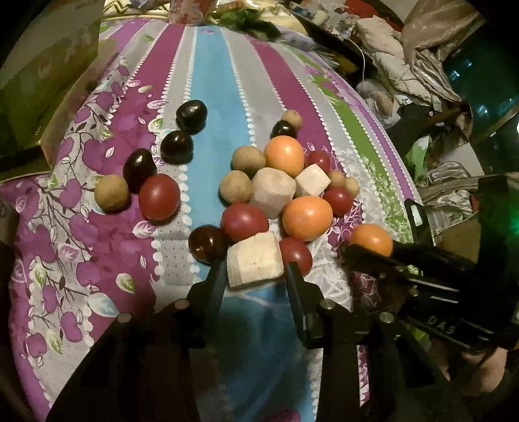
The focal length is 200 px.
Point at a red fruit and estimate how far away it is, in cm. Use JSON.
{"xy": [242, 220], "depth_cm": 11.9}
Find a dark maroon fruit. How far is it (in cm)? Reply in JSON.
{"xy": [177, 144], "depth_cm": 12.7}
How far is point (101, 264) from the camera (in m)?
0.089
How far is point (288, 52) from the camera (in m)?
0.356
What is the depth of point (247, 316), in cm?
11.2
